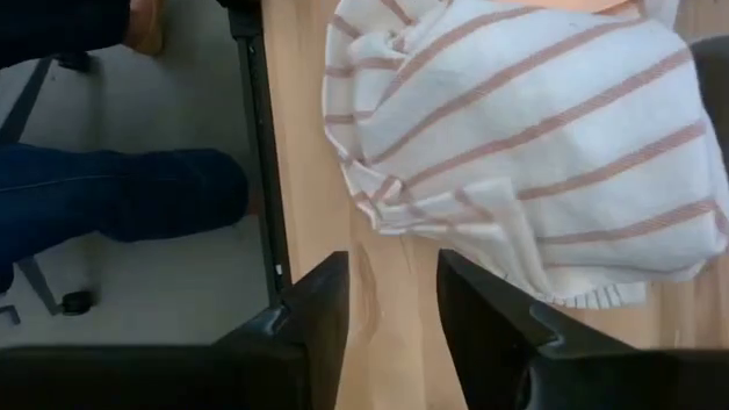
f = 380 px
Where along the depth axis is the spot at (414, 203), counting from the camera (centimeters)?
roughly 23.6 centimeters
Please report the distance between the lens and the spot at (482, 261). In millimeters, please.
roughly 237 millimeters
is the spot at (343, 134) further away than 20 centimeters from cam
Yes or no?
yes
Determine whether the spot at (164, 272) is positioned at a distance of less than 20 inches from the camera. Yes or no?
no
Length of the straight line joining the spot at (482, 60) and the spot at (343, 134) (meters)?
roughly 0.105 meters
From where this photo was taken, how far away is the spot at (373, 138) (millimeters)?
roughly 244 millimeters
